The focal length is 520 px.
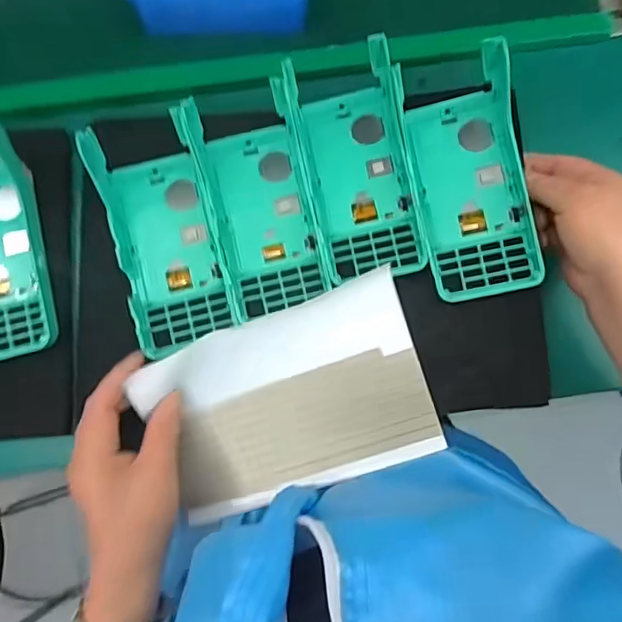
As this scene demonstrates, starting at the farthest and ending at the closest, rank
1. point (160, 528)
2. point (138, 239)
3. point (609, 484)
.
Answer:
1. point (609, 484)
2. point (138, 239)
3. point (160, 528)

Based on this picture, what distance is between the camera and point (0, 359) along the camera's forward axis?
385 millimetres

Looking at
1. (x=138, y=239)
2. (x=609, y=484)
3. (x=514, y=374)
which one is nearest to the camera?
(x=514, y=374)

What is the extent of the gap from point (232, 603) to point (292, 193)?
0.289m

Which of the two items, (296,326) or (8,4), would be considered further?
(8,4)

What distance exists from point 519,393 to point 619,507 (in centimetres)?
33.9

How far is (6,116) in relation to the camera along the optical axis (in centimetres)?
37.9

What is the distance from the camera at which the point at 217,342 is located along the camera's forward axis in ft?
1.202

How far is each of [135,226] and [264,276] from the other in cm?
10.9

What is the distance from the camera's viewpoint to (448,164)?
0.389m

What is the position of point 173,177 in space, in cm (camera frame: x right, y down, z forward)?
(-11.0, -10.6, 41.1)

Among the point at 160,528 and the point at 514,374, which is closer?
the point at 160,528

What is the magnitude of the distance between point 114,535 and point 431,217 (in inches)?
11.90

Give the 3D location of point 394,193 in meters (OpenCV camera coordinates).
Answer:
(0.064, -0.090, 0.395)

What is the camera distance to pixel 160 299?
15.52 inches

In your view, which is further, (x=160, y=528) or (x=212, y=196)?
(x=212, y=196)

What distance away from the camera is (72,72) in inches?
16.86

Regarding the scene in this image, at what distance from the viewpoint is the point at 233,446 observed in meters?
0.383

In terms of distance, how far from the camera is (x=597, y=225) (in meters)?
0.321

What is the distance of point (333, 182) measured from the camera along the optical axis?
0.400 metres

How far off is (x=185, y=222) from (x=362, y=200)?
5.46 inches

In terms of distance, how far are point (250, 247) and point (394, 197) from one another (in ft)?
0.384

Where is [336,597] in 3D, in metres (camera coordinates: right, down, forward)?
(0.009, 0.098, 0.176)
